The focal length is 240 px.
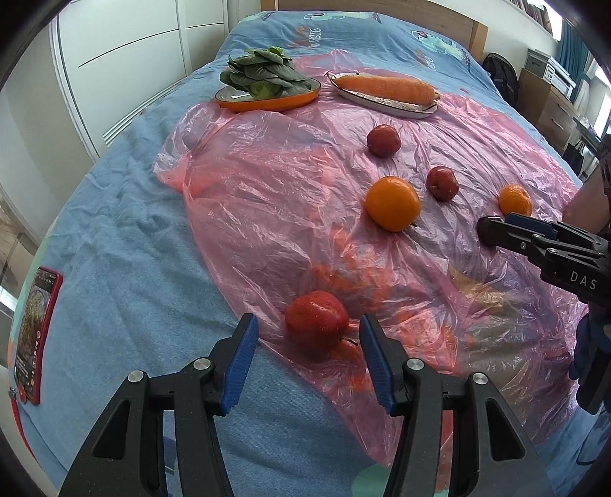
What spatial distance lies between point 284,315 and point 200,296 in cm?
5.6

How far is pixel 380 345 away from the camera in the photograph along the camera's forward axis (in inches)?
3.45

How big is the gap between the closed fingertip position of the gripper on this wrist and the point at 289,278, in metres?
0.03

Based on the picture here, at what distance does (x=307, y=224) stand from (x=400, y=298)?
0.08 metres

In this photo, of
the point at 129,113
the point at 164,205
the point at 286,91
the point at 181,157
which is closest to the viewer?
the point at 164,205

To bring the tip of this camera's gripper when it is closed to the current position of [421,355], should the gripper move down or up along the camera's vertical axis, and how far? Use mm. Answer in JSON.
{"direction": "down", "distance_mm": 21}

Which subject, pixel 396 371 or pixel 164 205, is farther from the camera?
pixel 164 205

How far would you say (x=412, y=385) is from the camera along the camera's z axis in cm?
6.5

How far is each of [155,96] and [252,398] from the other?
114.7cm

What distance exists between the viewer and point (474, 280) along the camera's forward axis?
0.14m

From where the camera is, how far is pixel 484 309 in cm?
13.1

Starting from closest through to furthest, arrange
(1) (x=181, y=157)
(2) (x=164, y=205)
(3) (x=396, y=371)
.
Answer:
(3) (x=396, y=371) → (2) (x=164, y=205) → (1) (x=181, y=157)

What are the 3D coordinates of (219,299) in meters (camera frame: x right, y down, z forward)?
(-0.052, 0.025, 0.133)

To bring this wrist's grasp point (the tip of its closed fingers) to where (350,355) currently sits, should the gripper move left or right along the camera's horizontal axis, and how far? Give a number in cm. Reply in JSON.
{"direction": "right", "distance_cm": 2.4}

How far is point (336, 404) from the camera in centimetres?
10.3

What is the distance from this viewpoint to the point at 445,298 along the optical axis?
0.450 feet

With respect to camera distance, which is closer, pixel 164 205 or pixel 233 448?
pixel 233 448

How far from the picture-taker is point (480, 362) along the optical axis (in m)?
0.11

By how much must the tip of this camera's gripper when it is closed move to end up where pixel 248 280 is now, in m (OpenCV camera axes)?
(-0.034, -0.022, 0.005)

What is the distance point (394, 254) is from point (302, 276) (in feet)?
0.21

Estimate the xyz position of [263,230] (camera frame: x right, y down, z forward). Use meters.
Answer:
(-0.028, -0.018, 0.149)

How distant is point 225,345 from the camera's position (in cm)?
8.7

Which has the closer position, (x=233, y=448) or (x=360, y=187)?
(x=233, y=448)

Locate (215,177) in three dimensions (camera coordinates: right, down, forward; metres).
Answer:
(-0.075, -0.067, 0.174)

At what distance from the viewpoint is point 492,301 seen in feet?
0.44

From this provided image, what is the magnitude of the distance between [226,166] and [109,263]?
135 millimetres

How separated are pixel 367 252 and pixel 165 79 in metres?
1.18
